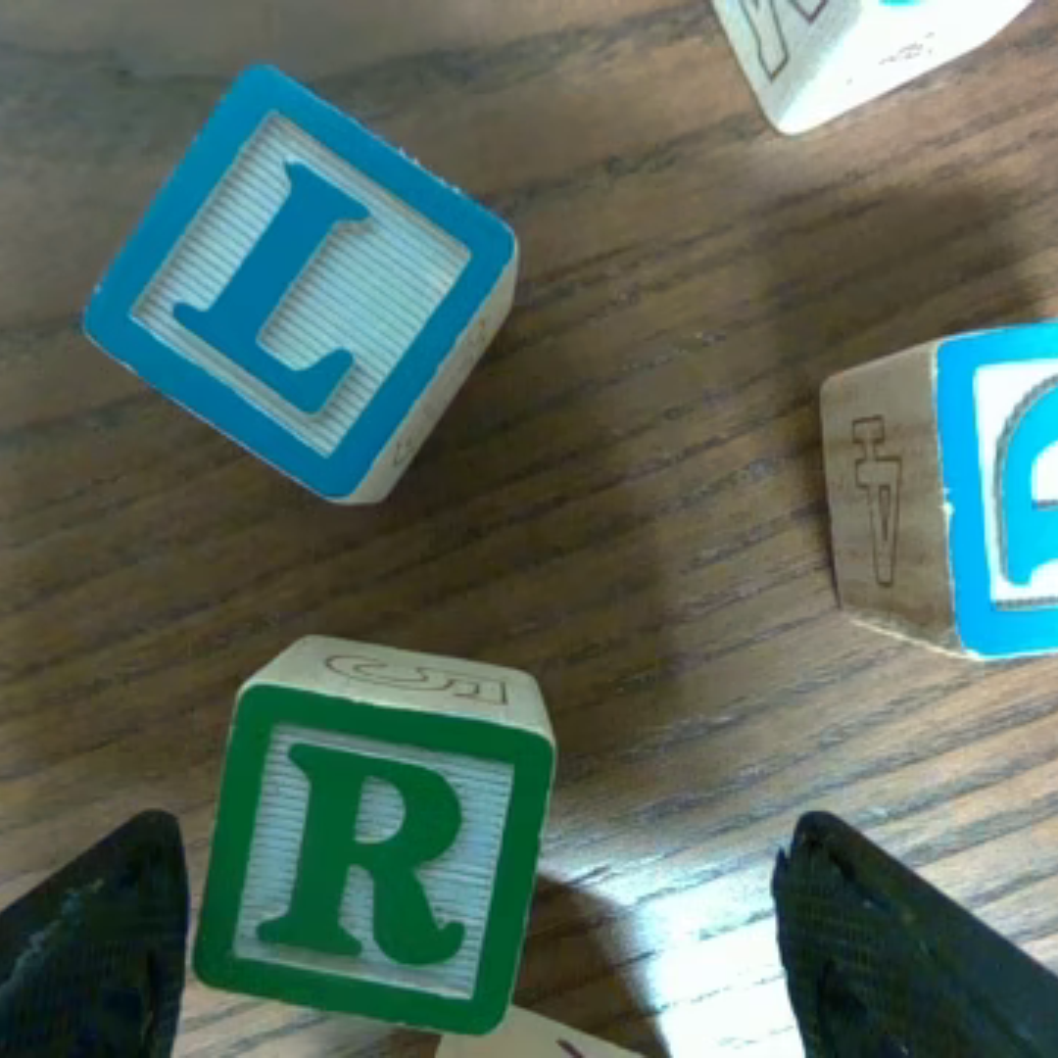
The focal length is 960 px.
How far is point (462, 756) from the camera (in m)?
0.088
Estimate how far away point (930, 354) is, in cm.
8.7
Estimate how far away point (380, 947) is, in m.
0.088
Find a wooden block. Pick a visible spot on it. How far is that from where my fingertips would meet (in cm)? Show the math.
Where the fingertips would meet: pixel (464, 867), depth ~ 9.5 cm
Wooden block: pixel (301, 304), depth ~ 8.7 cm
Forward = object depth - fingertip depth = 8.7 - 9.5 = -0.8 cm
Right of the fingertips ~ -1.5 cm
Down from the fingertips ~ -5.4 cm
Straight-line distance = sqrt(forward**2 + right**2 + down**2) = sqrt((-0.8)**2 + (-1.5)**2 + (-5.4)**2) = 5.7 cm
